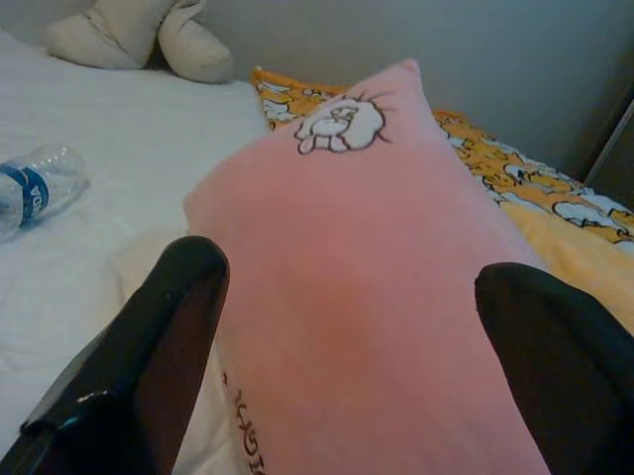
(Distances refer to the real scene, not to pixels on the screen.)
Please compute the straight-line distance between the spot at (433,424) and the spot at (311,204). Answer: Somewhere around 14.8 cm.
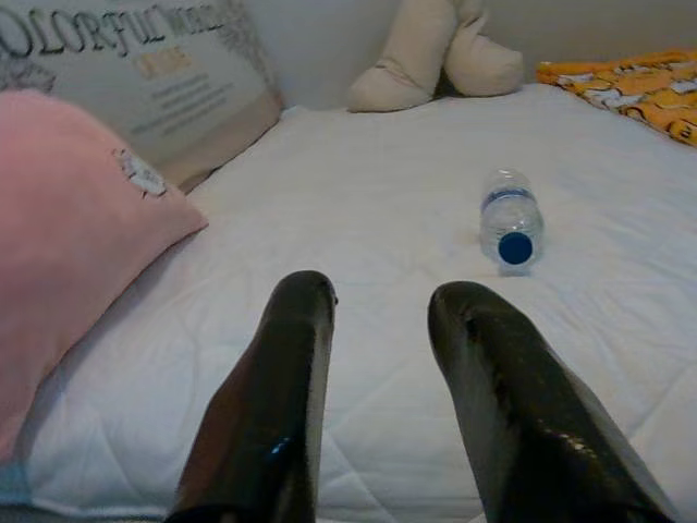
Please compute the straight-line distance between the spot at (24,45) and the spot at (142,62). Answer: Somewhere around 21.1 cm.
